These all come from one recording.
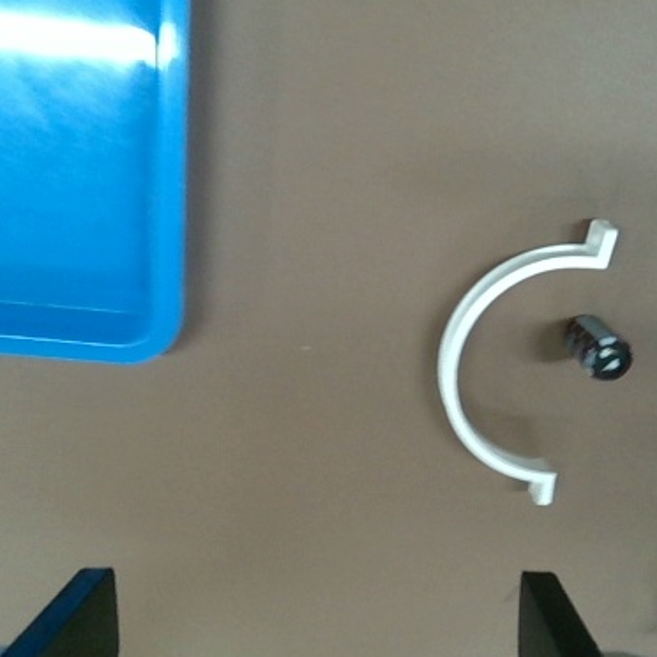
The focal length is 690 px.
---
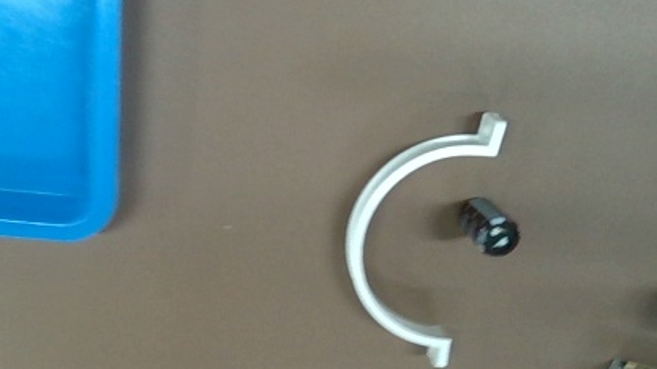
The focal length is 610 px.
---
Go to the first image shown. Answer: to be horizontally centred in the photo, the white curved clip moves left.
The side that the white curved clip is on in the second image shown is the right.
